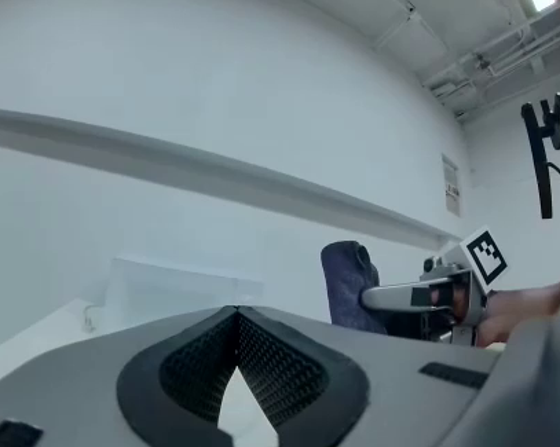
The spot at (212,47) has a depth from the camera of 0.86 meters.
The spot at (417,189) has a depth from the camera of 1.54 meters.
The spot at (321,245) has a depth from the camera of 1.26 meters.
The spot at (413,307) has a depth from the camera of 0.21 meters.
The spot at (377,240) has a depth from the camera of 1.50 meters.
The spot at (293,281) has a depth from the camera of 1.16 meters.
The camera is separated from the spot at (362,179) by 1.24 meters.
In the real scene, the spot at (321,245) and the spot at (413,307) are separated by 1.06 meters, point to point.
